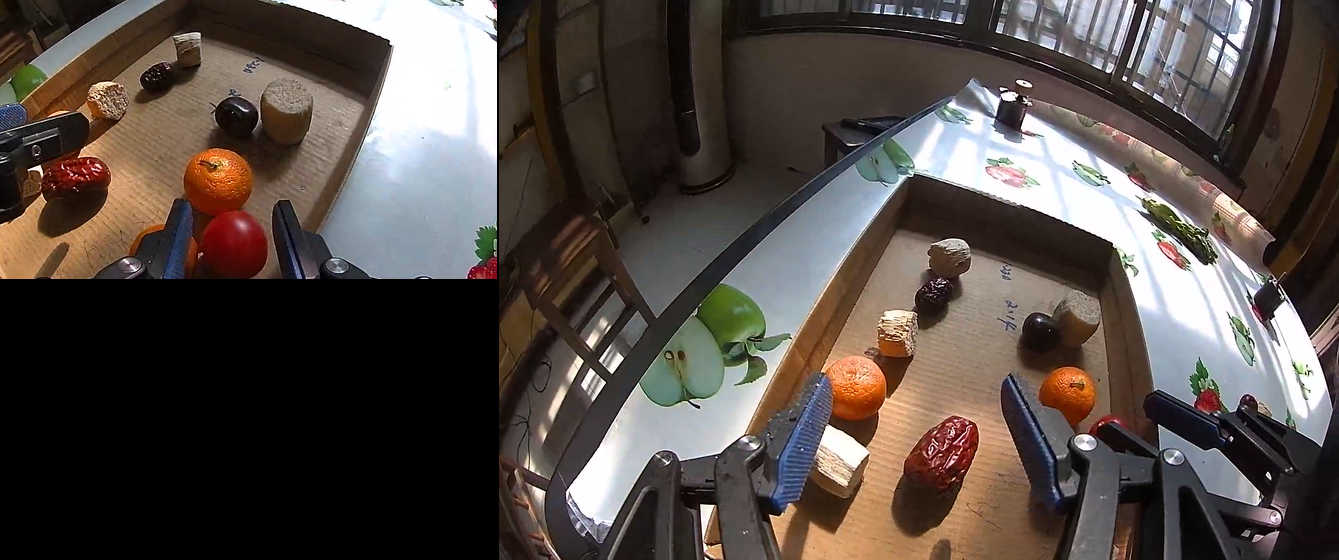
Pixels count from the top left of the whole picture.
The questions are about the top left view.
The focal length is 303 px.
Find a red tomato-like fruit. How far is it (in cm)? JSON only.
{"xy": [234, 244], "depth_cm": 11.8}
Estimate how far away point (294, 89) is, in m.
0.178
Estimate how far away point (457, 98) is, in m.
0.207
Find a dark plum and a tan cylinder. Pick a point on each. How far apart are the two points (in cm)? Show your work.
Dark plum: at (237, 114), depth ≈ 18.2 cm
Tan cylinder: at (287, 109), depth ≈ 16.7 cm
Offset in the image plane ≈ 2.8 cm
Depth offset = 18.2 - 16.7 = 1.5 cm
Straight-line distance = √(offset in the image plane² + depth offset²) = √(2.8² + 1.5²) = 3.2 cm
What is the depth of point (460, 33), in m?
0.275
